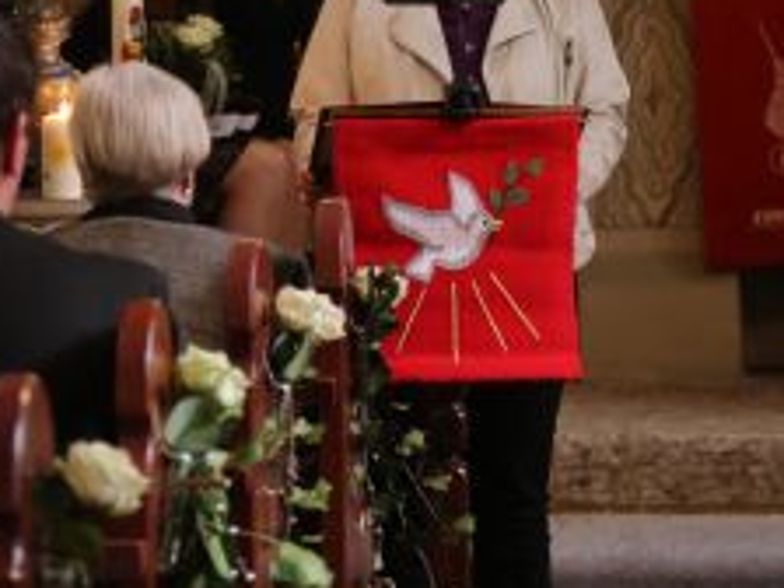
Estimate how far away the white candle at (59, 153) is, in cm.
785.5
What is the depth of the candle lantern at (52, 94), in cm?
803.1
